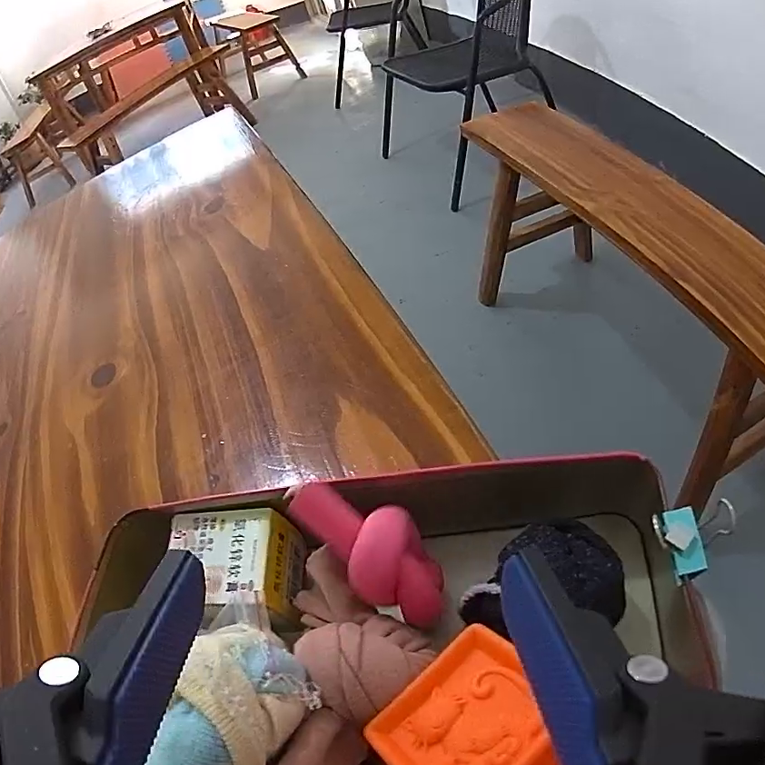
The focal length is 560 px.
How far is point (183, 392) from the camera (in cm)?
37.2
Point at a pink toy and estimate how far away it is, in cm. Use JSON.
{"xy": [380, 547], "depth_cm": 20.5}
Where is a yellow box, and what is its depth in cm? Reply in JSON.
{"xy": [249, 551], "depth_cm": 22.8}
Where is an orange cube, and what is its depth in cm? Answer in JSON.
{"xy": [465, 740], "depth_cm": 13.7}
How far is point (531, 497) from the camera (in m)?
0.23
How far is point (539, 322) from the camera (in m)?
1.31
